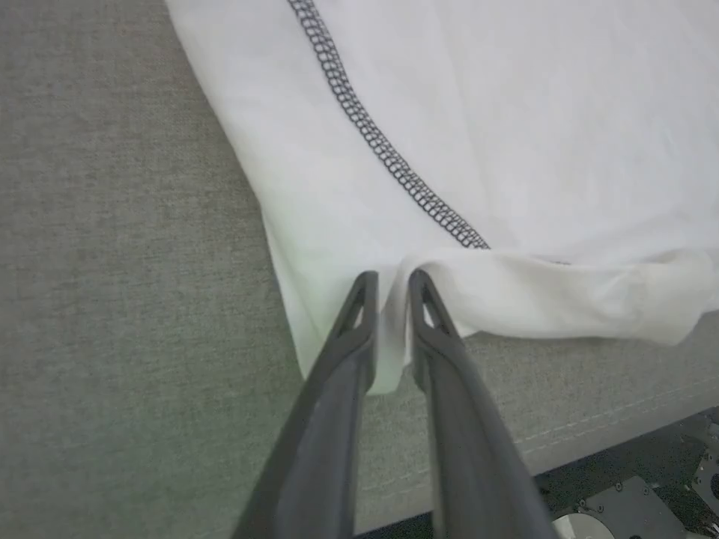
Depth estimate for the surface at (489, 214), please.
Roughly 152 mm.
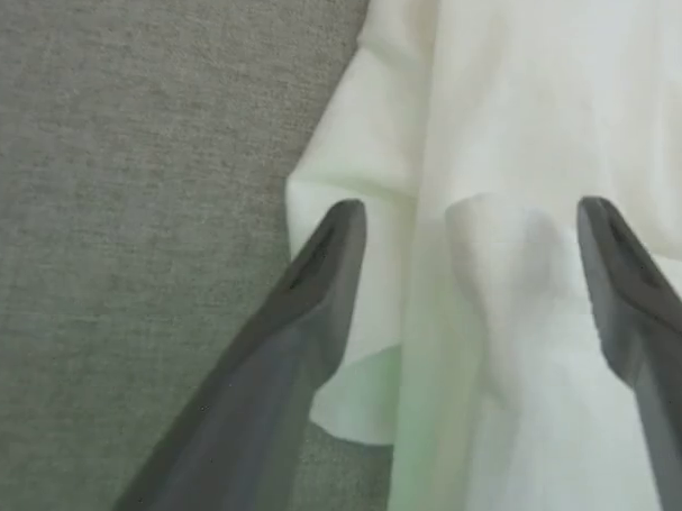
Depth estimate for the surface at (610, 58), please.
Roughly 164 mm.
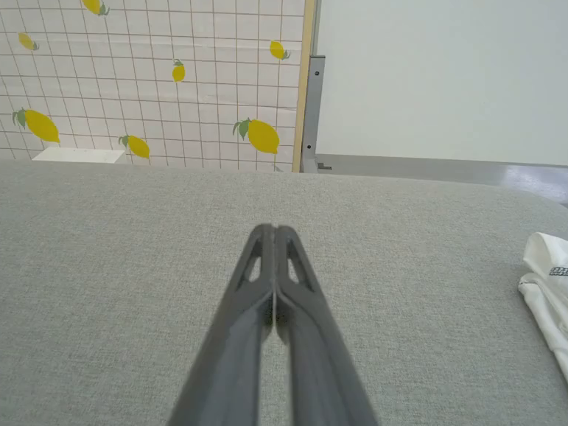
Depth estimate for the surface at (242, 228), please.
Roughly 316 mm.
